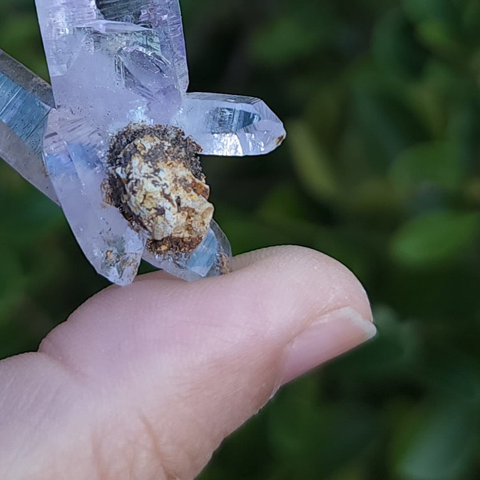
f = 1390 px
In this image, the depth of the tan mineral crust is roughly five inches.
When the spot at [306, 280] and the spot at [442, 237] are compared by camera distance, the farther is the spot at [442, 237].
The camera is separated from the small quartz crystal by five inches.
The distance separating the spot at [121, 255] and the spot at [442, 237] is roughly two inches.
The spot at [121, 255] appears at a camera distance of five inches.
The spot at [89, 64] has a depth from the camera of five inches.
